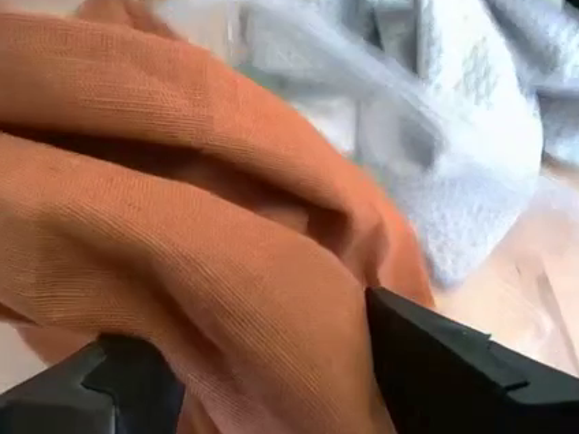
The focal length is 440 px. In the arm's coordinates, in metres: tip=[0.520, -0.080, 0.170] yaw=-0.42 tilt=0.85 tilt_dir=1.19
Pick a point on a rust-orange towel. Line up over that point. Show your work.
Rust-orange towel: pixel (260, 322)
Going straight down, the gripper lands at: (279, 304)
Offset right in the image ≈ -0.005 m
Offset up in the image ≈ -0.012 m
Image right, in the arm's axes = (cos(yaw), sin(yaw)) = (cos(-0.42), sin(-0.42)) = (0.913, -0.408)
Image up, in the arm's axes = (-sin(yaw), cos(yaw)) = (0.408, 0.913)
Move = offset right × image right + offset up × image up = -0.005 × (0.913, -0.408) + (-0.012) × (0.408, 0.913) = (-0.009, -0.009) m
Target = tip + move = (0.520, -0.080) + (-0.009, -0.009) = (0.511, -0.089) m
Distance to move = √((-0.009)² + (-0.009)²) = 0.013 m
Already lined up (within 0.02 m)? 0.013 < 0.02, so yes
